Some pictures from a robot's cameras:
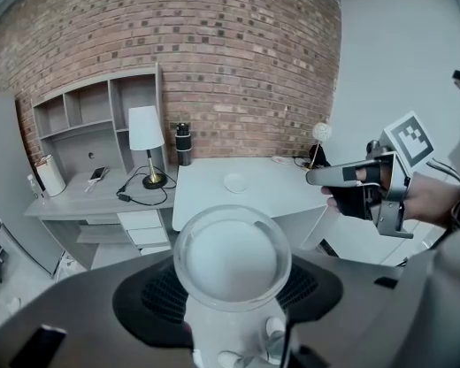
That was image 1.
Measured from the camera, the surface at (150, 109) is 45.8 cm away.
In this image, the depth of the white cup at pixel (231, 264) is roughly 6.7 cm.
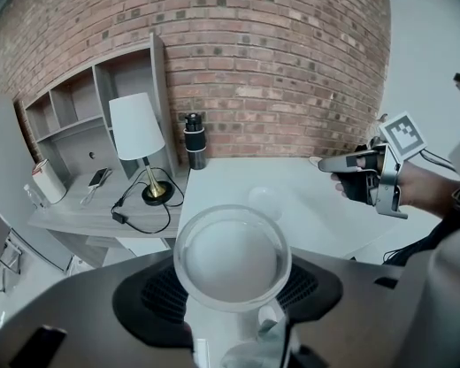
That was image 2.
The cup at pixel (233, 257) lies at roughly 8.6 cm from the camera.
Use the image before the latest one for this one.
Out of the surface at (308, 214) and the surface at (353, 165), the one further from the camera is the surface at (308, 214).
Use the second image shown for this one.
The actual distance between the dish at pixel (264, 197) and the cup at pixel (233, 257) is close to 42.8 cm.
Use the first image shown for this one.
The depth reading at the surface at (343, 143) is 93.6 cm.
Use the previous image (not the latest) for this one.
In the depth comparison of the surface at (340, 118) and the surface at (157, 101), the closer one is the surface at (157, 101).
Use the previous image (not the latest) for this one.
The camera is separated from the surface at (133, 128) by 44.6 cm.
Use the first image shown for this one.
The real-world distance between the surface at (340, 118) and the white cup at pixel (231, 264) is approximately 143.9 cm.
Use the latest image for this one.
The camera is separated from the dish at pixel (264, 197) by 49.4 cm.
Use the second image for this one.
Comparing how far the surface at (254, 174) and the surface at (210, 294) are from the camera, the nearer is the surface at (210, 294).
